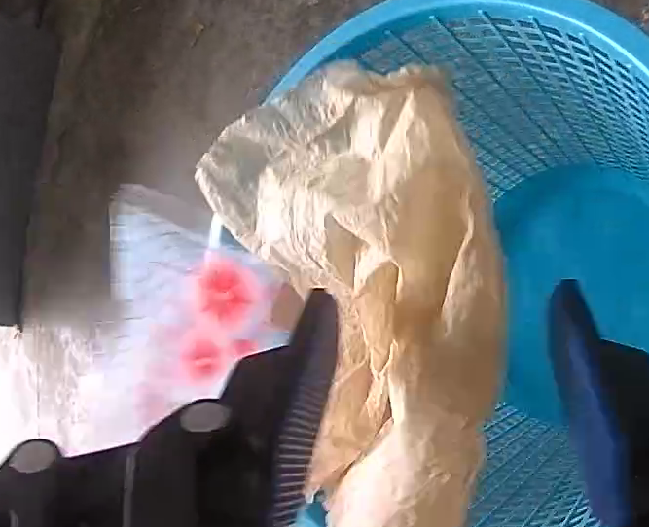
Camera-to-point (464, 305) range?
Approximately 112 mm
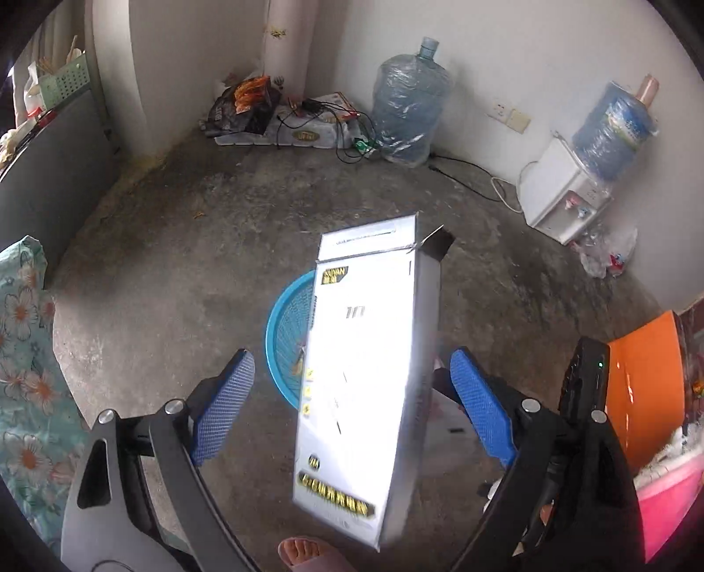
Camera-to-point (513, 128) range?
Approximately 872 mm
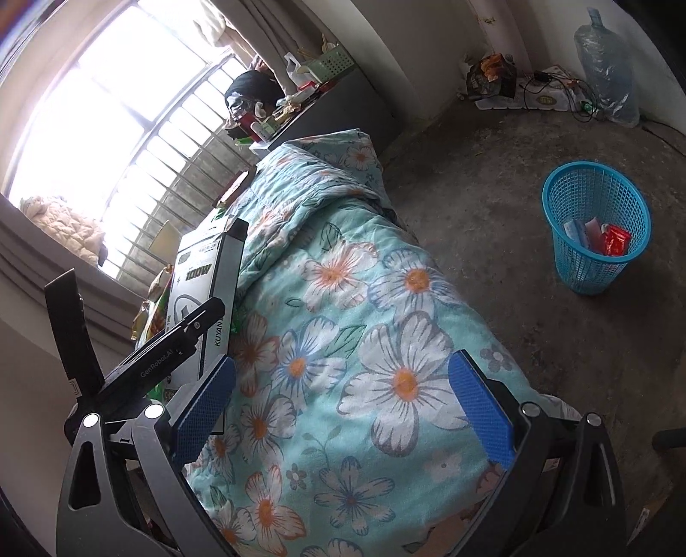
Camera-to-point (422, 216) range?
Approximately 842 mm
